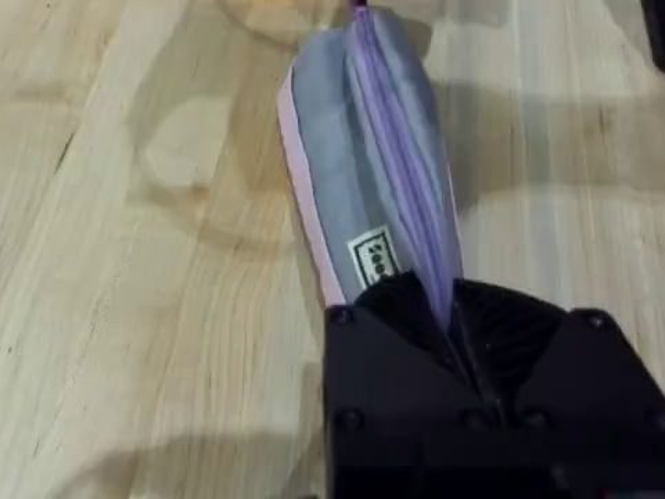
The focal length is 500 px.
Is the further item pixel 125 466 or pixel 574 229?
pixel 574 229

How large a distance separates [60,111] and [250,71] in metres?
0.125

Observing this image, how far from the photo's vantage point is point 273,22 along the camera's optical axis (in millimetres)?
370

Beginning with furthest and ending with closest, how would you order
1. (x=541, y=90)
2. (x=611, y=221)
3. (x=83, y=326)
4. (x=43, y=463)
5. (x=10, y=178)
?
(x=541, y=90) > (x=611, y=221) > (x=10, y=178) > (x=83, y=326) > (x=43, y=463)

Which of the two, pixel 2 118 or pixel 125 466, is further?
pixel 2 118

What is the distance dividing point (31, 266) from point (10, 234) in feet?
0.082

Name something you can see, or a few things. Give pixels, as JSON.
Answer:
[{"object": "bag", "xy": [377, 165]}]

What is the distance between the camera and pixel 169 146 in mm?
312

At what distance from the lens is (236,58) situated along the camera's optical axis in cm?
35.0

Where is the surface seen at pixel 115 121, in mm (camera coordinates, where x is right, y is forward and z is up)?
(-138, 317, 81)

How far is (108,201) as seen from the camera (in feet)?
0.952

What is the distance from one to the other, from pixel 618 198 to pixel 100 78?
0.344 m

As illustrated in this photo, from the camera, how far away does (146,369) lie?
24.9 cm

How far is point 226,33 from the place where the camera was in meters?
0.361

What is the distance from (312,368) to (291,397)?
1.8cm

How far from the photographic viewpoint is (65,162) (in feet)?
0.982

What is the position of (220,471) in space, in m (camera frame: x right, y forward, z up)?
(-0.052, 0.231, -0.103)

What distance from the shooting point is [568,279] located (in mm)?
295
